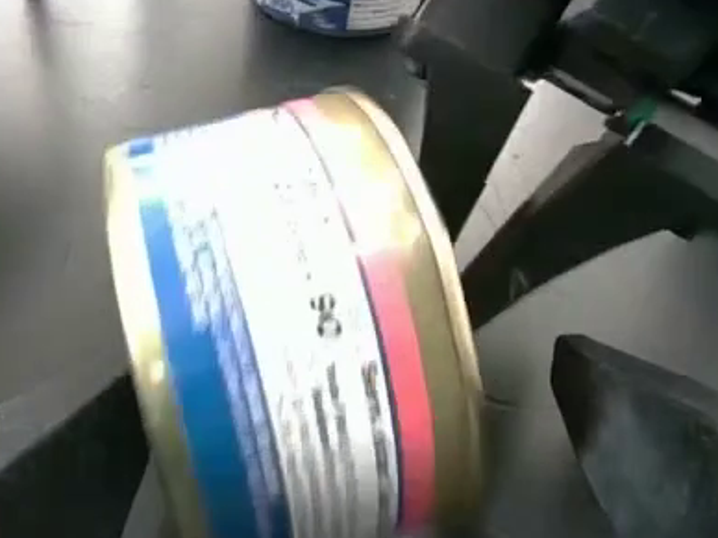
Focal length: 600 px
<question>At what distance from the camera does point (478, 241) appear (mm)? Tell me briefly.</question>
<answer>198 millimeters, roughly.</answer>
<question>what is distance of point (557, 378) to the camera
Measure in mm. Tell me briefly.</question>
<answer>Approximately 109 millimeters.</answer>
<question>Out of point (245, 489) and point (258, 61), which one is the farther away? Answer in a sentence.</question>
<answer>Point (258, 61), it's more distant.</answer>
<question>What is the depth value of point (141, 307) (mm)? Tell me briefly.</question>
<answer>Approximately 82 millimeters.</answer>
<question>Tell me the distance between the camera and point (395, 427). Measure in mm. Answer in a sentence.</question>
<answer>The camera is 88 millimeters from point (395, 427).</answer>
<question>Compute the depth of point (461, 411) in camera coordinates. Measure in mm. Tell me briefly.</question>
<answer>Somewhere near 90 millimeters.</answer>
